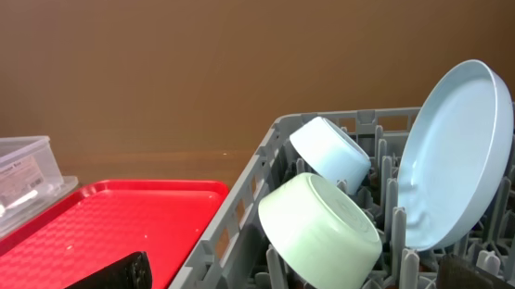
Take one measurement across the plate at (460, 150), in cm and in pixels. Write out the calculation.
Actual size ≈ 16.6 cm
Edges: (426, 249), (484, 64)
Size in the image = √((484 − 426)² + (249 − 64)²) = 194 px
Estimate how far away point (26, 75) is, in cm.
67.1
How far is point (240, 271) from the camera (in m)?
0.301
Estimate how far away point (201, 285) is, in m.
0.235
